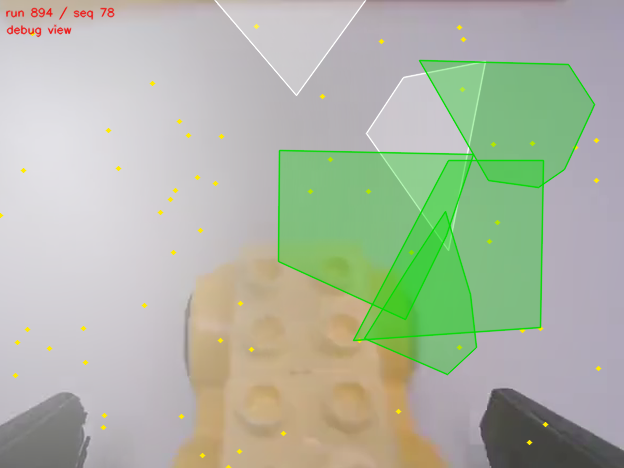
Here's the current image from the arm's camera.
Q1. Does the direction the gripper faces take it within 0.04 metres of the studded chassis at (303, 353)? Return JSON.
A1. {"result": true}

